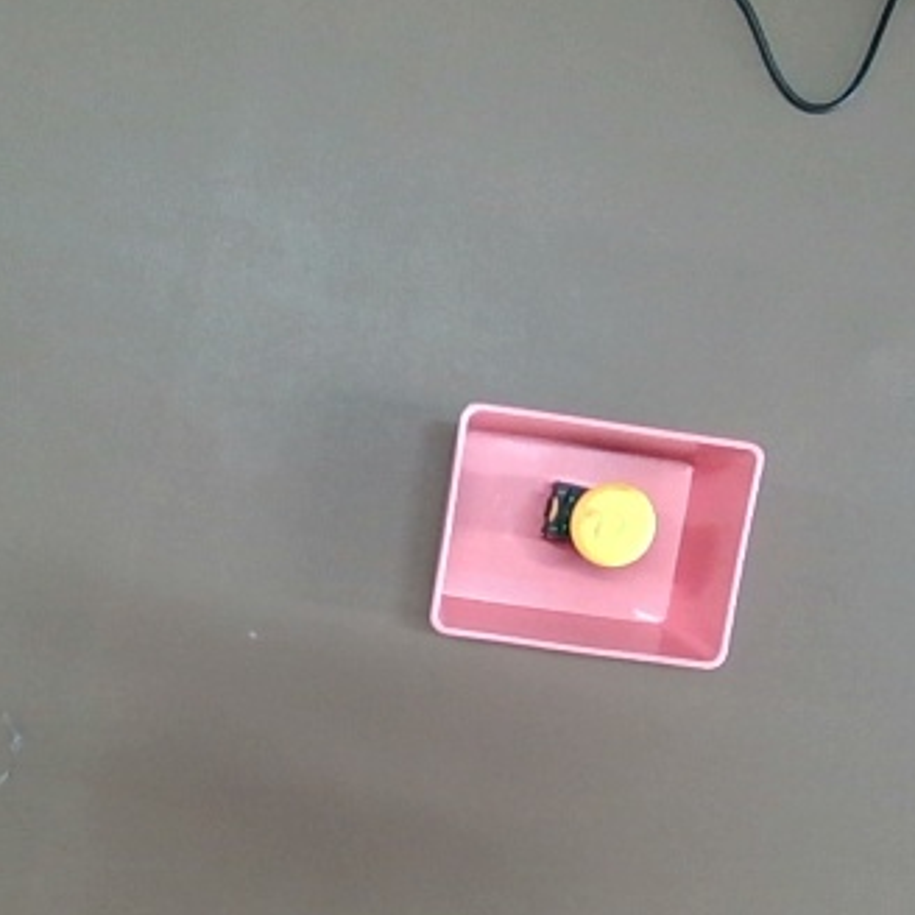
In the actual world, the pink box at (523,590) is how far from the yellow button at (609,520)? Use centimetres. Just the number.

9.4

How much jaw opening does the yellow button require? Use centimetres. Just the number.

3.9

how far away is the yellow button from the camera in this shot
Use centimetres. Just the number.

49.5

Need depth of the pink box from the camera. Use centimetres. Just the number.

58.0

